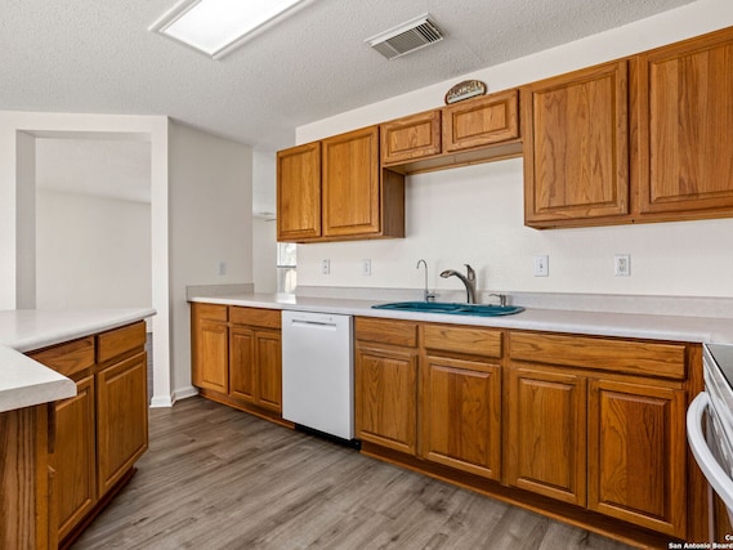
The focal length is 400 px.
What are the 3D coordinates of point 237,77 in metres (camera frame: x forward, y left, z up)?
(2.67, 0.86, 1.31)

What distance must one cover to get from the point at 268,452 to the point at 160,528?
0.78 meters

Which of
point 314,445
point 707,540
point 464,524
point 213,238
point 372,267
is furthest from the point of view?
point 213,238

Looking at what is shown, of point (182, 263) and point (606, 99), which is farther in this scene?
point (182, 263)

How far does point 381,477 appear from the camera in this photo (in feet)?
7.14

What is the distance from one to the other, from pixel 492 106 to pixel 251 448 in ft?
8.22

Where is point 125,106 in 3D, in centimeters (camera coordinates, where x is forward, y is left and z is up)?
(310, 187, 131)

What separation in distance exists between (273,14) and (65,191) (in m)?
6.05

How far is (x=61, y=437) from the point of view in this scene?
4.81ft

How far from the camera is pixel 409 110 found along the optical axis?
9.53 ft

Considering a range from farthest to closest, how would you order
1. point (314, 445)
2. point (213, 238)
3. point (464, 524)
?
point (213, 238)
point (314, 445)
point (464, 524)

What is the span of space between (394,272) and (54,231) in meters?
6.10

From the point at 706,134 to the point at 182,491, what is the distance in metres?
2.92

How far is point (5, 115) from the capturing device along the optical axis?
3.16 m

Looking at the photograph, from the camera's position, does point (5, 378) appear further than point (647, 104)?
No

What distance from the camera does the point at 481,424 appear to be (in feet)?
6.38

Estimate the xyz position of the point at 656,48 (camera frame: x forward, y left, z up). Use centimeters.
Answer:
(186, -135, 106)

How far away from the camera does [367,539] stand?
1.66 m

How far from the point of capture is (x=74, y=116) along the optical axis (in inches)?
128

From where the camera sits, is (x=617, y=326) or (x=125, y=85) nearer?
(x=617, y=326)

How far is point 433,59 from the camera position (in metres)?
2.44

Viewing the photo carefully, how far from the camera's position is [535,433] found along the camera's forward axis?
1.79 m

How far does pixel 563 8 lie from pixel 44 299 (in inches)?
299
